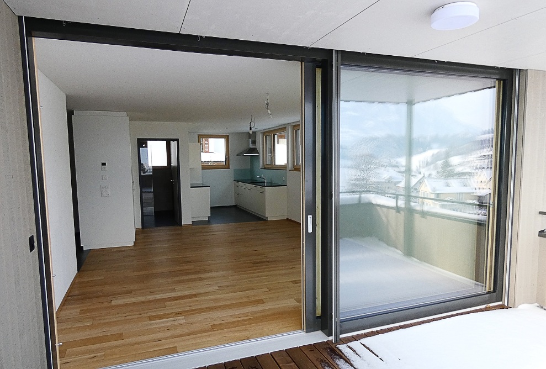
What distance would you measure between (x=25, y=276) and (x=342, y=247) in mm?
2119

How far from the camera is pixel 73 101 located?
4879mm

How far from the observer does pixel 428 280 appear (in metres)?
3.24

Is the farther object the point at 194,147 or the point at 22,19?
the point at 194,147

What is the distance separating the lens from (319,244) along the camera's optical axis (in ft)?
9.57

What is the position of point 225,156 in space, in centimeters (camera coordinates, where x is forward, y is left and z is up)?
(1062, 142, 83)

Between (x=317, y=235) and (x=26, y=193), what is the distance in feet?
6.58

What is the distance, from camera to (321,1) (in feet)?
5.90

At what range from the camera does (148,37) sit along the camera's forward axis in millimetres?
2227

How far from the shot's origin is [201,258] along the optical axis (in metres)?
5.25

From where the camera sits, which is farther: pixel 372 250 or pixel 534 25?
pixel 372 250

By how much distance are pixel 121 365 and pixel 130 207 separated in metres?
3.87

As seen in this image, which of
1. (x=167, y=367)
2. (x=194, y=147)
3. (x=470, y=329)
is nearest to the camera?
(x=167, y=367)

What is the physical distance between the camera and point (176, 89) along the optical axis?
13.4 feet

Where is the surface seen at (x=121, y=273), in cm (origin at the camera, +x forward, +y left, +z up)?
(460, 196, -115)

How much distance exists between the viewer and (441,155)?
318 centimetres

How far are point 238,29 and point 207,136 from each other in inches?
328

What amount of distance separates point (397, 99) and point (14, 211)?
2.75 m

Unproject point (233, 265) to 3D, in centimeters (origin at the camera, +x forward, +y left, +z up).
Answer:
(489, 55, -111)

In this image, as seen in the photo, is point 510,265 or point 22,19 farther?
point 510,265

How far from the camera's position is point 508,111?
3350mm

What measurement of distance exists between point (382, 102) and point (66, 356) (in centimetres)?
311

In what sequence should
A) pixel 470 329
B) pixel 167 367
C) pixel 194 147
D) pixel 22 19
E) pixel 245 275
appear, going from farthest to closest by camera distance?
pixel 194 147 > pixel 245 275 > pixel 470 329 > pixel 167 367 > pixel 22 19
